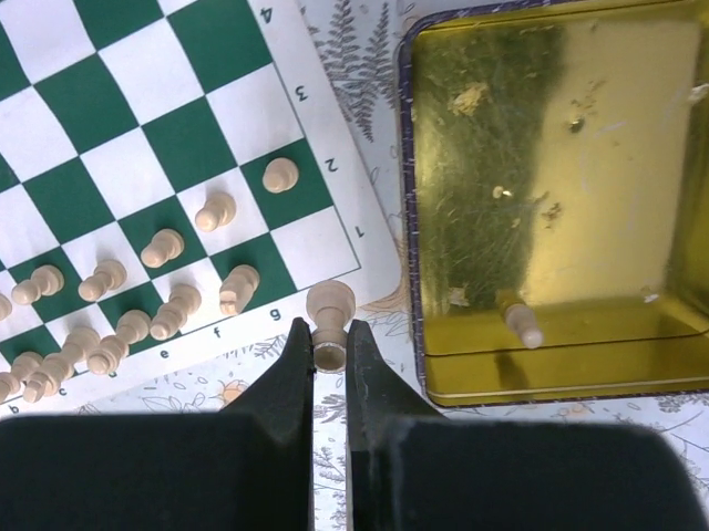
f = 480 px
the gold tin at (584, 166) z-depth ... 24 centimetres
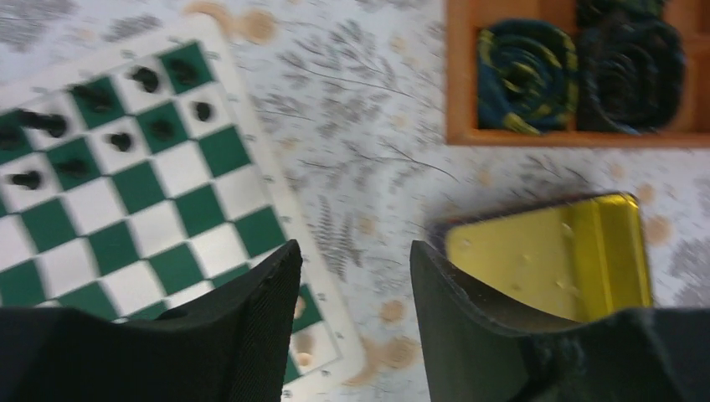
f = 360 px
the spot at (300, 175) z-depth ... 31 centimetres
